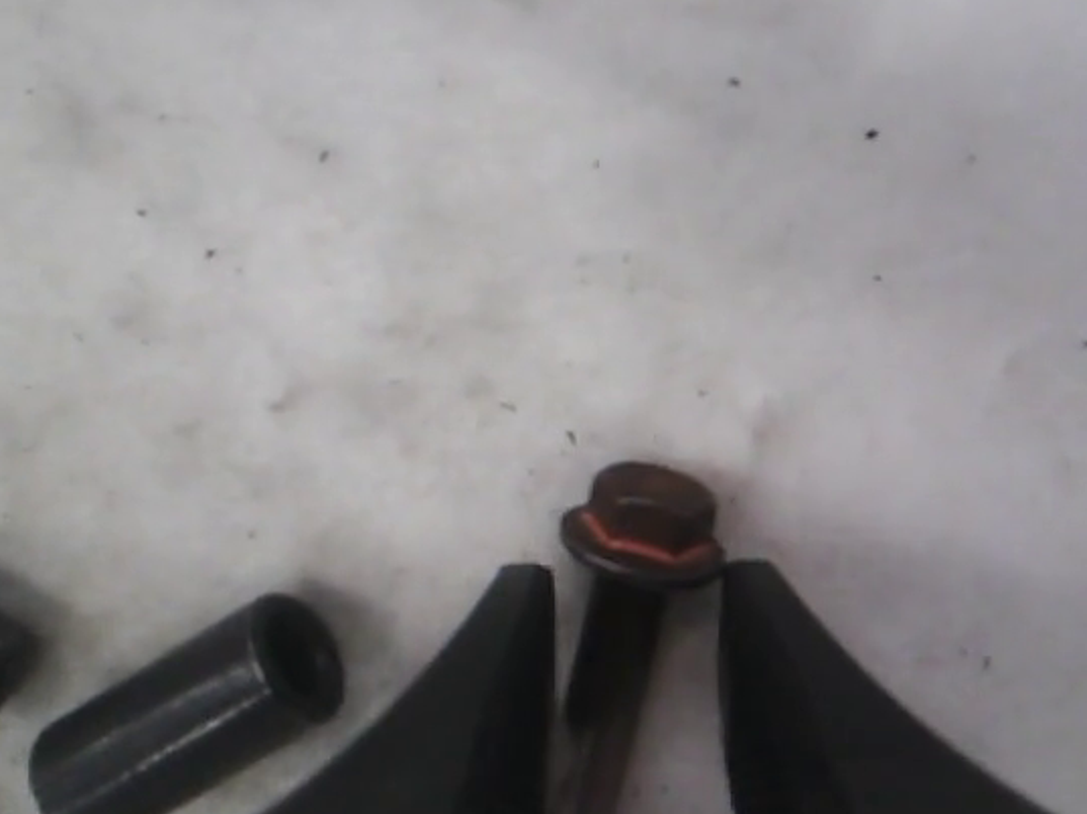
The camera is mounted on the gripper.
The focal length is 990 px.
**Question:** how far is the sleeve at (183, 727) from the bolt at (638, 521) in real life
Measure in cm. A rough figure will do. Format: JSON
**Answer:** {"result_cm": 6}

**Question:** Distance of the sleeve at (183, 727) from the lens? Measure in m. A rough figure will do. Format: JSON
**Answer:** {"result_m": 0.12}

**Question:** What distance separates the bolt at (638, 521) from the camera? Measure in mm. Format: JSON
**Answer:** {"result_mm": 121}

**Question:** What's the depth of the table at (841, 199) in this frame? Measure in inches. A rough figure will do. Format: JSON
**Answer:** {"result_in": 5}

